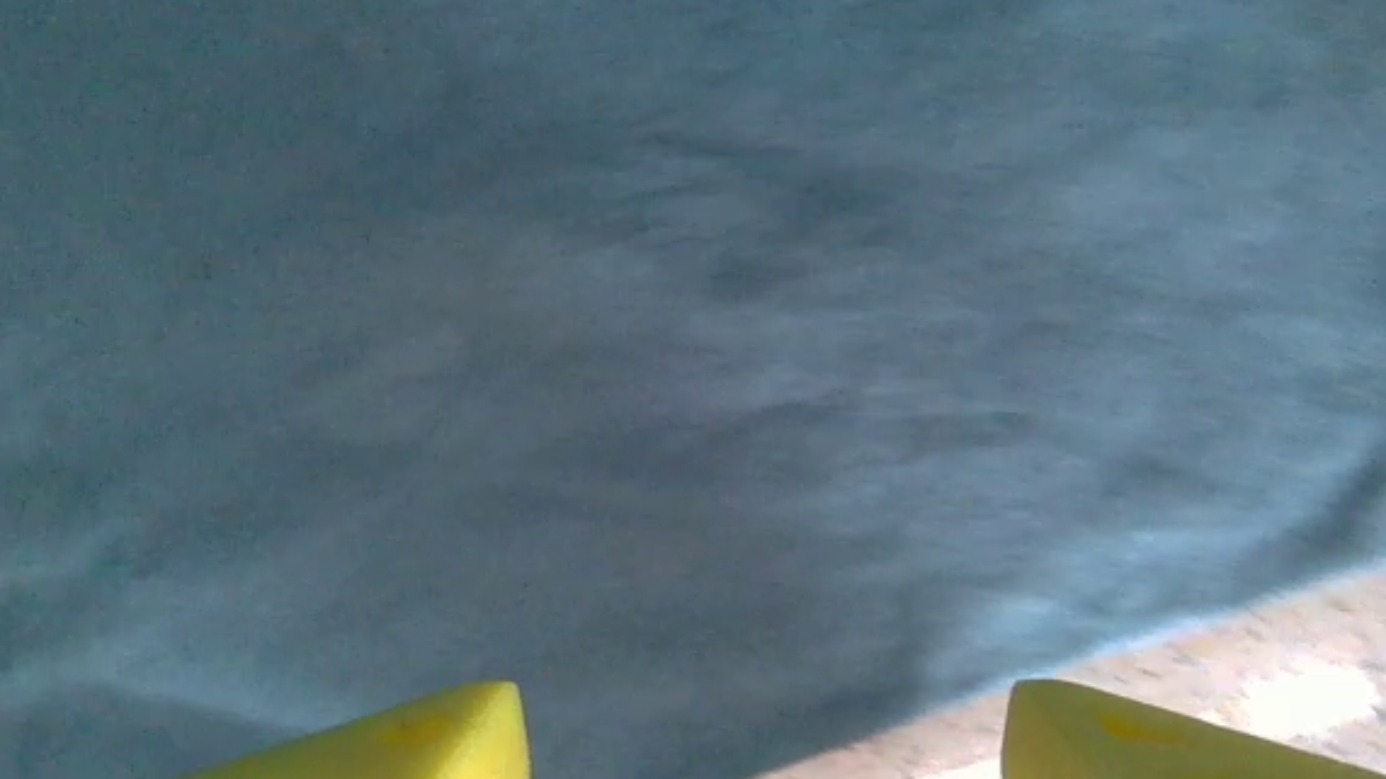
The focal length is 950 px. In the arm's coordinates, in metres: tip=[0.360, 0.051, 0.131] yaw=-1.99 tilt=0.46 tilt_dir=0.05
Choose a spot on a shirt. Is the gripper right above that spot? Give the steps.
Shirt: at (697, 222)
Where the gripper would land: (880, 506)
Gap right in the picture ≈ -0.040 m
Gap up in the picture ≈ 0.063 m
Picture right, in the arm's axes = (cos(yaw), sin(yaw)) = (cos(-1.99), sin(-1.99)) = (-0.407, -0.913)
Picture up, in the arm's axes = (-sin(yaw), cos(yaw)) = (0.913, -0.407)
Move = gap right · picture right + gap up · picture up = -0.040 · (-0.407, -0.913) + 0.063 · (0.913, -0.407) = (0.074, 0.011) m
Goal = tip + move = (0.360, 0.051) + (0.074, 0.011) = (0.434, 0.062) m
Length of the move = √(0.074² + 0.011²) = 0.075 m
Lined up (within 0.02 m)? 0.075 ≥ 0.02, so no
